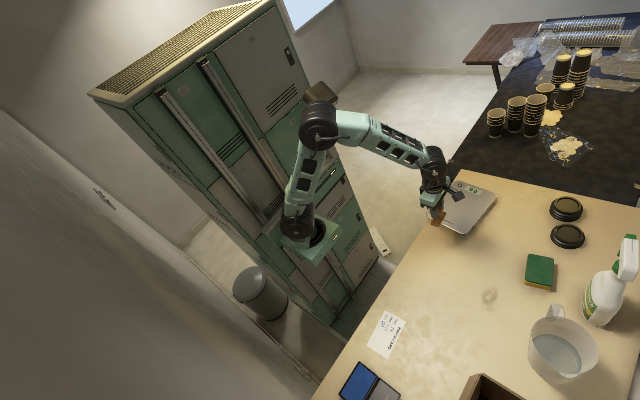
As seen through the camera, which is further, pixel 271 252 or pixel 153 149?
pixel 271 252

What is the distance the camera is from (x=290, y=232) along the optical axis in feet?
3.342

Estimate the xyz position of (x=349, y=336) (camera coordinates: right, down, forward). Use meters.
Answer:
(0.169, 0.783, 1.710)

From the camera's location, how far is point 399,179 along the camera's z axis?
2.585m

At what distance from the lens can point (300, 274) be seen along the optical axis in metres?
1.404

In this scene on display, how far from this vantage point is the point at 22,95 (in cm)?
191.4

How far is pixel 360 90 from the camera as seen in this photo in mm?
3828

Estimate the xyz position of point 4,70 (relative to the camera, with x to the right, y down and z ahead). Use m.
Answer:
(-1.936, -0.795, 1.829)

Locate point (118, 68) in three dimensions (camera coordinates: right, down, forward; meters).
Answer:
(-1.505, -0.982, 2.226)

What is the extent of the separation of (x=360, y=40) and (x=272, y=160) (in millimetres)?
3367

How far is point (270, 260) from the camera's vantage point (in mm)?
1237

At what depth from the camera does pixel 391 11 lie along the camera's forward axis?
3.264 m

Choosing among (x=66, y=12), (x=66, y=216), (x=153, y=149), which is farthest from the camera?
(x=66, y=12)

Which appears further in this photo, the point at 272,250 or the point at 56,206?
the point at 272,250

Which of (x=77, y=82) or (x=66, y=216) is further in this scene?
(x=77, y=82)

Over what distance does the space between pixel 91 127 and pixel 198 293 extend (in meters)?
1.771

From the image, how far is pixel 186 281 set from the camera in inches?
52.26

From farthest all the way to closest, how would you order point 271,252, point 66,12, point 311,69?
1. point 311,69
2. point 66,12
3. point 271,252

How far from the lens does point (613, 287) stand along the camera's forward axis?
68.2 cm

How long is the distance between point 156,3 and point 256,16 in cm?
198.9

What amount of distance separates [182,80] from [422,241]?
0.939m

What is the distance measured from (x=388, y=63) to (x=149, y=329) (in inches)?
157.16

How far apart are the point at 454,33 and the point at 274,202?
2.956m
